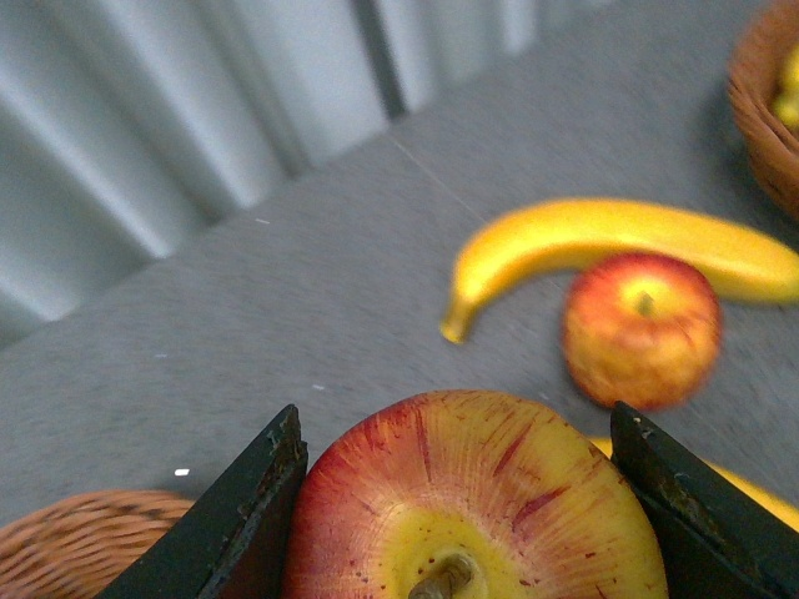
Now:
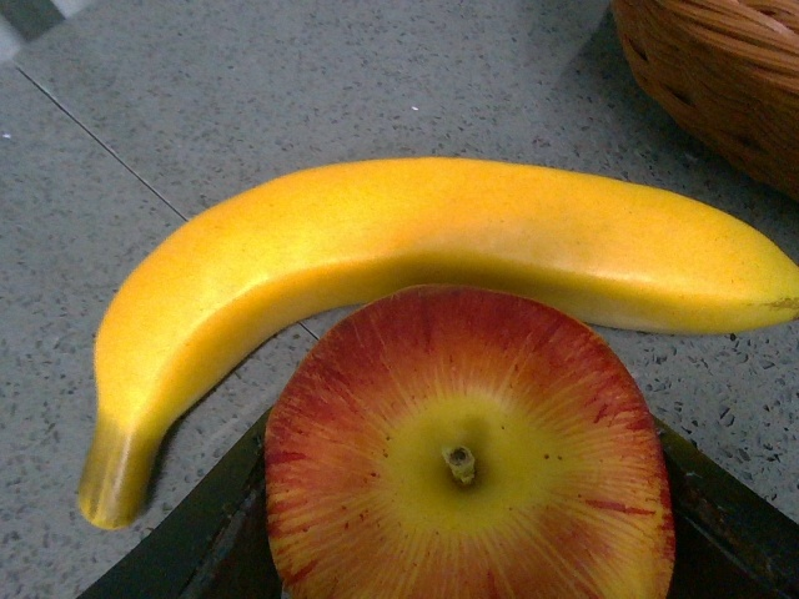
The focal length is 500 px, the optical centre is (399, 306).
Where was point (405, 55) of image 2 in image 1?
[611, 150]
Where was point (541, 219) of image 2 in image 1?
[679, 233]
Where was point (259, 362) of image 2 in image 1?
[524, 292]
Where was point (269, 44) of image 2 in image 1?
[529, 135]
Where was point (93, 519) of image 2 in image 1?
[446, 334]
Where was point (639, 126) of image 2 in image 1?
[750, 203]
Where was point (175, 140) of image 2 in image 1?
[474, 180]
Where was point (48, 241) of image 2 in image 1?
[406, 222]
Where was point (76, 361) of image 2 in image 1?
[425, 277]
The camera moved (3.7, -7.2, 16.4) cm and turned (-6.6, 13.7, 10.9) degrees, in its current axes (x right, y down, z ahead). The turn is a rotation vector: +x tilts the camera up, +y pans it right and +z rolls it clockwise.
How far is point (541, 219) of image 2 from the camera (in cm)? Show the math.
In image 1: (679, 233)
Lens distortion: small
Corrected for the turn = (679, 233) rotated by (6.6, -13.7, -10.9) degrees = (522, 145)
Disparity in y = 145 - 219 = -74 px
Pixels from centre = 145 - 306 = -161 px
Depth = (focal length * move down - pixels from centre * move ahead) / disparity = (500 * (-7.2) - (-161) * 16.4) / (-74) = (-3600 - (-2640.4)) / (-74) = -959.6 / (-74) = 13.0 cm
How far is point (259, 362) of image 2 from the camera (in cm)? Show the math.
In image 1: (524, 292)
Lens distortion: small
Corrected for the turn = (524, 292) rotated by (6.6, -13.7, -10.9) degrees = (393, 223)
Disparity in y = 223 - 362 = -139 px
Pixels from centre = 223 - 306 = -83 px
Depth = (focal length * move down - pixels from centre * move ahead) / disparity = (500 * (-7.2) - (-83) * 16.4) / (-139) = (-3600 - (-1361.2)) / (-139) = -2238.8 / (-139) = 16.1 cm
